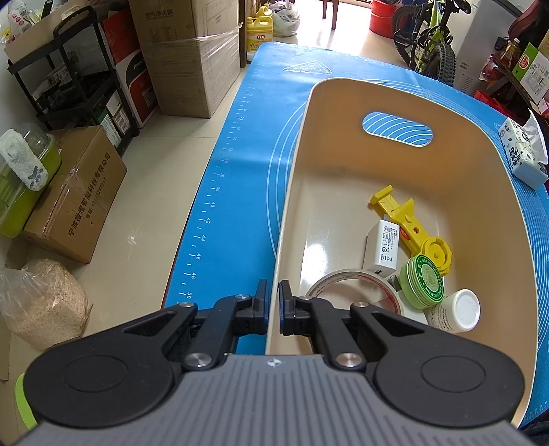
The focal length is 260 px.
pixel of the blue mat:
column 240, row 144
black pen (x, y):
no black pen in view
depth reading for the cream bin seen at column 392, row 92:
19.7cm
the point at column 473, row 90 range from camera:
101.7cm
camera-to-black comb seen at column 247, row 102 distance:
can't see any black comb
